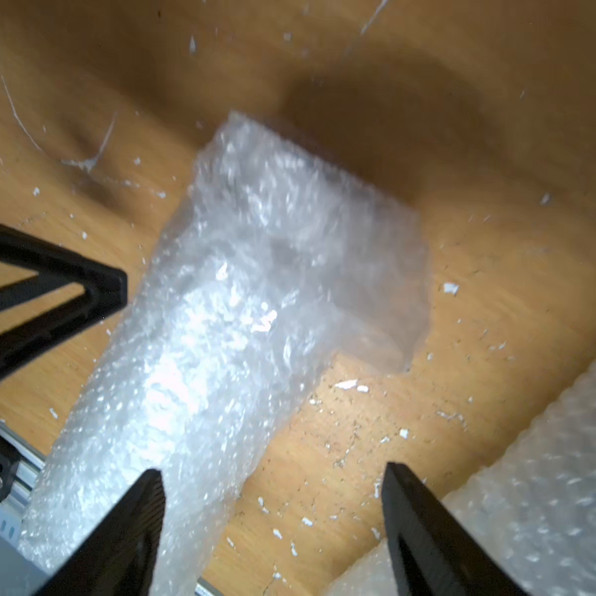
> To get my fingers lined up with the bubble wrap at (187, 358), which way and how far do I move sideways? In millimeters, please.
Approximately 35mm to the left.
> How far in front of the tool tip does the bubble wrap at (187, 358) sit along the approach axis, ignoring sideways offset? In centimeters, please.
Looks like 5.6cm.
